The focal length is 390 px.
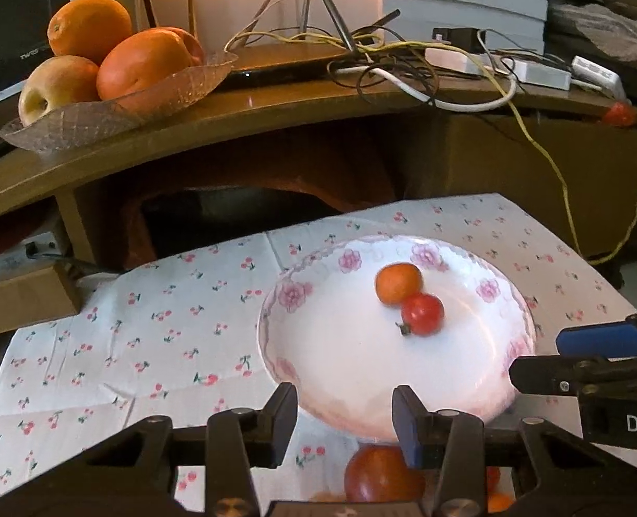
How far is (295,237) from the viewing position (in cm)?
38.1

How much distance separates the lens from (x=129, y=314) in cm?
31.1

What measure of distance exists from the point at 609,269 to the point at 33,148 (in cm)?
96.8

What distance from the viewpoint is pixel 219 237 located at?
46.3 centimetres

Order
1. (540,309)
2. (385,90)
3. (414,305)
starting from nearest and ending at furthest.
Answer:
(414,305)
(540,309)
(385,90)

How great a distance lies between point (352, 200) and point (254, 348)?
9.61 inches

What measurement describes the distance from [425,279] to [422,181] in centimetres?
22.9

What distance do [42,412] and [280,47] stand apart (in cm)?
51.4

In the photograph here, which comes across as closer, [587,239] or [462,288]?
[462,288]

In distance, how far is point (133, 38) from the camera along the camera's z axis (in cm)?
25.9

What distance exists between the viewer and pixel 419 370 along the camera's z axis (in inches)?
9.46

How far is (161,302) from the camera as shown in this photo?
32.2cm

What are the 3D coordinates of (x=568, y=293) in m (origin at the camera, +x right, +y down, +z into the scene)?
(0.217, 0.025, 0.288)

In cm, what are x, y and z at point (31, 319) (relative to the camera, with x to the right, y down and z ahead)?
(-28.4, 4.9, 30.3)

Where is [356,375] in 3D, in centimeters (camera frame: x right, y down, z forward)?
(2.4, 7.5, 24.0)

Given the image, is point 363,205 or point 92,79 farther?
point 363,205

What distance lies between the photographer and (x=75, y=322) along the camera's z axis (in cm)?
30.8

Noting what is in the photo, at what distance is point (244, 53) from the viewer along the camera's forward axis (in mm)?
470

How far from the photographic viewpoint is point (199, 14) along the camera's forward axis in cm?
56.3

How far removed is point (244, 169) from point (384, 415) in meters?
0.306

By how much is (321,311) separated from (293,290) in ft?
0.085

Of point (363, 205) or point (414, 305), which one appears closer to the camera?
point (414, 305)

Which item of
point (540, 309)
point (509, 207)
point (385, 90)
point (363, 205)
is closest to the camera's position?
point (540, 309)
